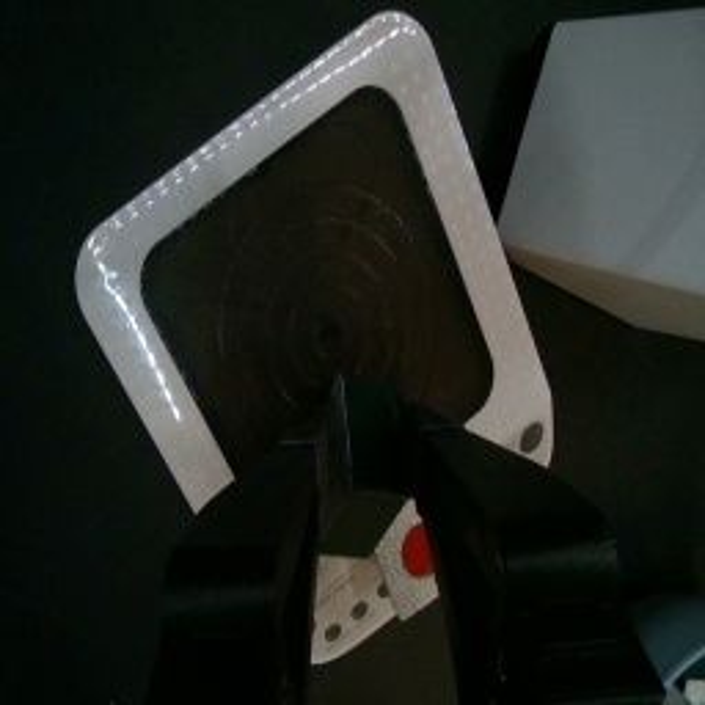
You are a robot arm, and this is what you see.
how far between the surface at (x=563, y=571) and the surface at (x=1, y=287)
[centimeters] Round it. 18cm
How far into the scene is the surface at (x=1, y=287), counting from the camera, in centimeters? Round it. 15cm
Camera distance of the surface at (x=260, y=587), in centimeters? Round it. 7cm
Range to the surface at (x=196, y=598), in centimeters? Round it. 7cm
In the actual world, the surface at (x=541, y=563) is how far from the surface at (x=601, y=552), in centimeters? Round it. 1cm
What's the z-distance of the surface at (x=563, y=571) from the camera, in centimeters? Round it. 7cm
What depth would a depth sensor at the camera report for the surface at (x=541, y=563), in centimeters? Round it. 7cm
